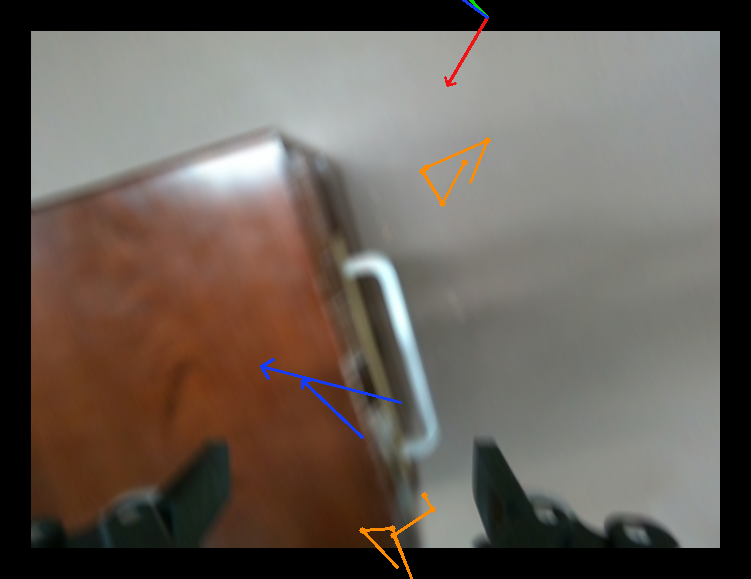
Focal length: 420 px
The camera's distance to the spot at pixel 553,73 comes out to 40.4 cm.
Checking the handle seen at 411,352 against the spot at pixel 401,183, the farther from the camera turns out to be the spot at pixel 401,183.
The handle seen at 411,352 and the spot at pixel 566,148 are 27.5 cm apart.
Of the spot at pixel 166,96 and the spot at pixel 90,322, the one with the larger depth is the spot at pixel 166,96.
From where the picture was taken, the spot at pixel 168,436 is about 27.7 cm away.
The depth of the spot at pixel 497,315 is 46.9 cm.
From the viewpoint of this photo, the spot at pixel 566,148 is 42.2 cm away.
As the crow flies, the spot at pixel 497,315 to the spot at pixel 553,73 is 25.1 cm.
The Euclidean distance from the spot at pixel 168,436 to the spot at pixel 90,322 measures 8.9 cm.
